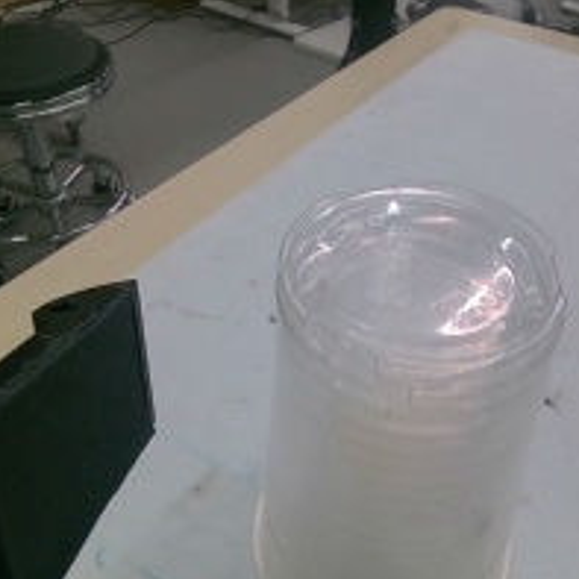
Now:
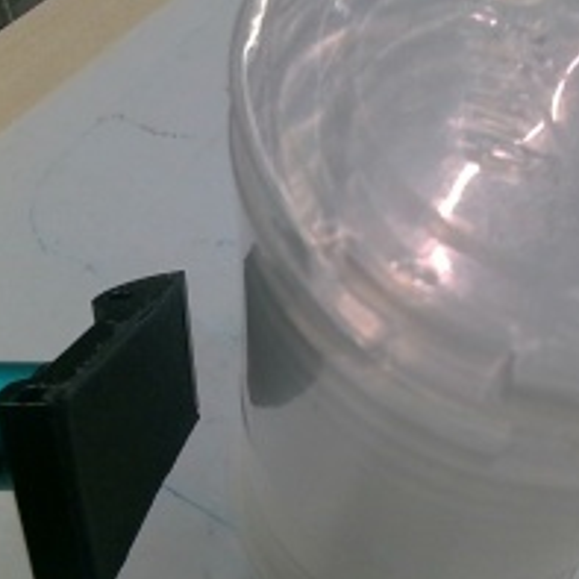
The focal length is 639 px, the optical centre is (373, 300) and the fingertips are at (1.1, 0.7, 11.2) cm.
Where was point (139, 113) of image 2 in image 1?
[182, 300]
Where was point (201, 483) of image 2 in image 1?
out of view
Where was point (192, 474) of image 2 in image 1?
out of view
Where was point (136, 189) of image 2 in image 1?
[177, 359]
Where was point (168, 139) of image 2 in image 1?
[204, 320]
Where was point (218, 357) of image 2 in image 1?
[238, 493]
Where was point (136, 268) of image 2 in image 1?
[174, 422]
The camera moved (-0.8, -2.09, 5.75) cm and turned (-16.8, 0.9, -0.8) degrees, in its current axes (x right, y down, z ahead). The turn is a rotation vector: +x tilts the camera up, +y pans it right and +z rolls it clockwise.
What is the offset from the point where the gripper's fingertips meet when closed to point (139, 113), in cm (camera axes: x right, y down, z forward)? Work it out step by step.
Same point in image 1: (182, 300)
Lens distortion: small
Corrected for the turn = (182, 300) rotated by (16.8, -0.9, 0.8) degrees = (163, 104)
Disparity in x = 163 - 139 = 24 px
Pixels from centre = 163 - 373 = -210 px
Depth = (focal length × move right - pixels from centre × move ahead) / disparity = (639 × (-0.8) - (-210) × 5.75) / 24 = (-511.2 - (-1207.5)) / 24 = 696.3 / 24 = 29.0 cm
Right of the camera = (x - centre x) × depth / focal length = (139 - 373) × 29.0 / 639 = -10.6 cm
Down from the camera = (y - centre y) × depth / focal length = (113 - 300) × 29.0 / 639 = -8.5 cm
Offset = (right, down, depth) - fingertips = (-10.6, -8.5, 29.0) - (1.1, 0.7, 11.2) = (-11.7, -9.2, 17.8) cm
Between the fingers? no
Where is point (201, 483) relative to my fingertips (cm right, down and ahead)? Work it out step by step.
Same point in image 1: out of view, so can't triangulate
Depth ≈ 20.3 cm
Right of the camera = (x - centre x) × depth / focal length = (201 - 373) × 20.3 / 639 = -5.5 cm
Down from the camera = (y - centre y) × depth / focal length = (483 - 300) × 20.3 / 639 = 5.8 cm
Offset = (right, down, depth) - fingertips = (-5.5, 5.8, 20.3) - (1.1, 0.7, 11.2) = (-6.6, 5.1, 9.1) cm
Between the fingers? no
